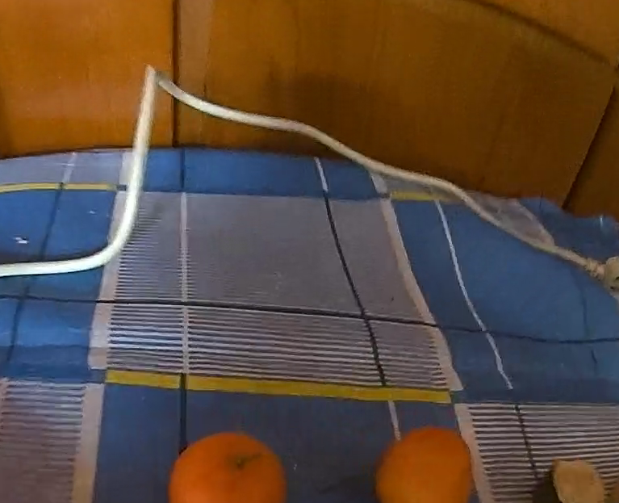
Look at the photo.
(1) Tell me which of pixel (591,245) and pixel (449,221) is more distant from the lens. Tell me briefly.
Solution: The farther one is pixel (591,245).
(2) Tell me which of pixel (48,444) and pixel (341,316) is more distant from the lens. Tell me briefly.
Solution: The farther one is pixel (341,316).
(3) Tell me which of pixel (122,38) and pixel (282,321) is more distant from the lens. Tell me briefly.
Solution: The farther one is pixel (122,38).
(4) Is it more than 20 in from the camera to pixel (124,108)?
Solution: No.
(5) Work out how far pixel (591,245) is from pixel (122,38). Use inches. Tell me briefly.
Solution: I get 17.3 in.
